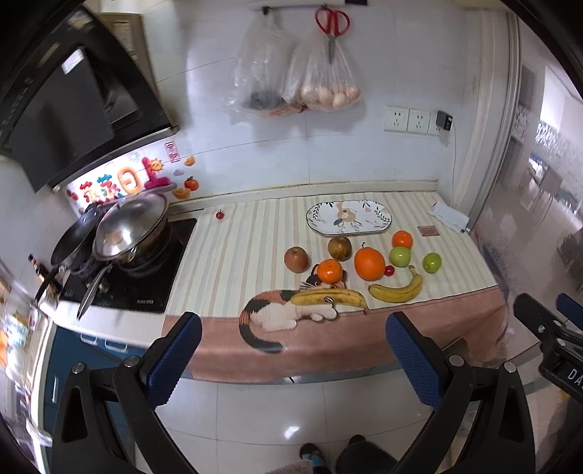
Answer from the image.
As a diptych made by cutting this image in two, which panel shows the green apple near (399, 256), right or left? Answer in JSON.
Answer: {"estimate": "right"}
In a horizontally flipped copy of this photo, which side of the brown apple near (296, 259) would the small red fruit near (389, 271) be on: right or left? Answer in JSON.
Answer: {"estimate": "left"}
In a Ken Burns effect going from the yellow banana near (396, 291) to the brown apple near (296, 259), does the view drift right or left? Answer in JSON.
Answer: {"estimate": "left"}
